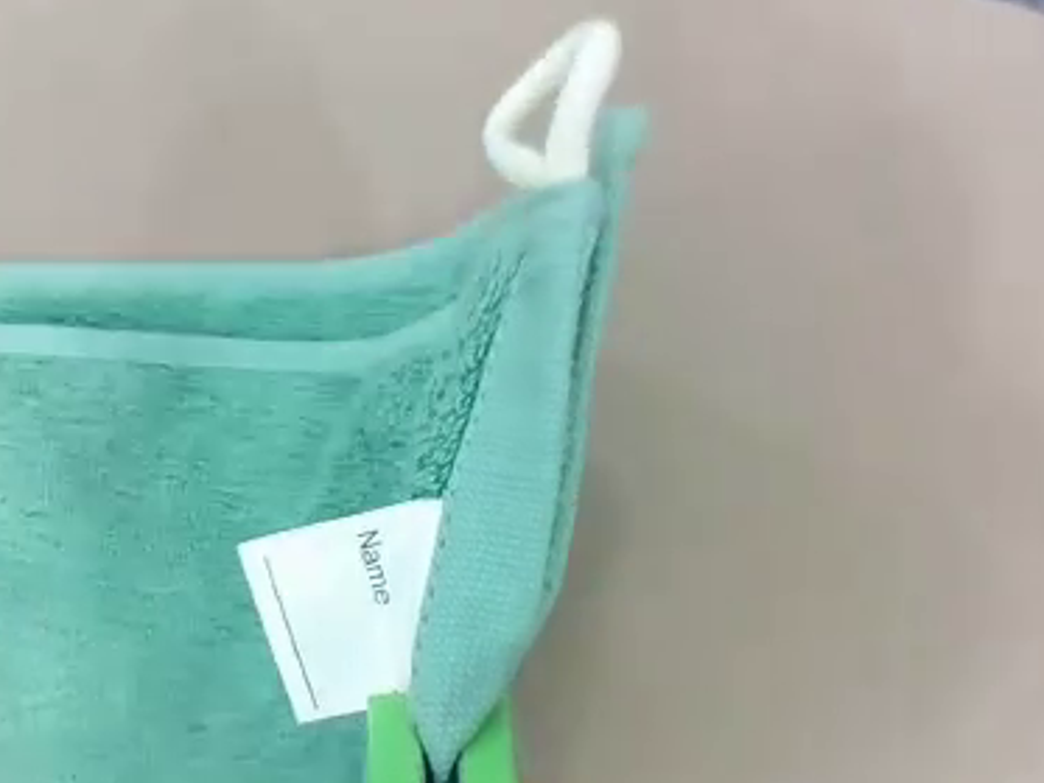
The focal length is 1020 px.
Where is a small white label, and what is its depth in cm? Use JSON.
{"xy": [334, 585], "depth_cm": 13.8}
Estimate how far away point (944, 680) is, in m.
0.256
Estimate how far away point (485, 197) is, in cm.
24.7
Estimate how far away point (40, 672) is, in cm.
24.9
